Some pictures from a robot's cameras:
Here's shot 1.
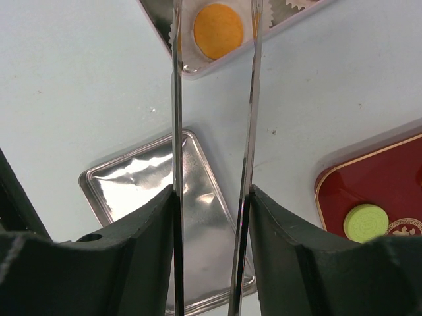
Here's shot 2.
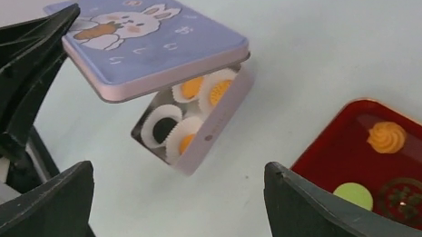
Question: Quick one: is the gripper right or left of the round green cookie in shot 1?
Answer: Left

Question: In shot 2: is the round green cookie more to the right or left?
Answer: Right

